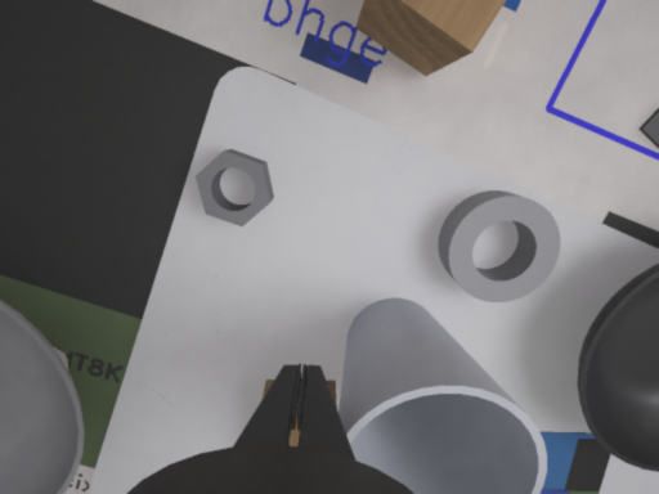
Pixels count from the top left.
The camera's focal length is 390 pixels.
Q1. Report the horizontal and vertical correction that brings the gripper in line with the nut seen at (219, 200).
A1. left by 4.4 centimetres / up by 5.8 centimetres

Q2. For this frame, decide whether the end effector is aligned with the cup seen at (436, 425) to within 3.5 centimetres.
A2. nope

Q3. Gripper needs to face the roll of tape seen at (521, 263). What's the shift across and up/down?
A3. right by 11.1 centimetres / up by 2.4 centimetres

Q4. Operator question: how far should I jog the arm left/right and up/down to center on the card seen at (574, 463)?
A4. right by 17.3 centimetres / down by 12.1 centimetres

Q5. Where is the spot at (102, 13) left-right relative to the gripper fingers, and how far?
A5. left by 9.4 centimetres

Q6. Can you tell me the distance from the gripper's fingers to the spot at (121, 399)?
A6. about 14.8 centimetres

Q7. Is the spot at (218, 434) inside 8.3 centimetres of the manipulator's finger tips?
A7. nope

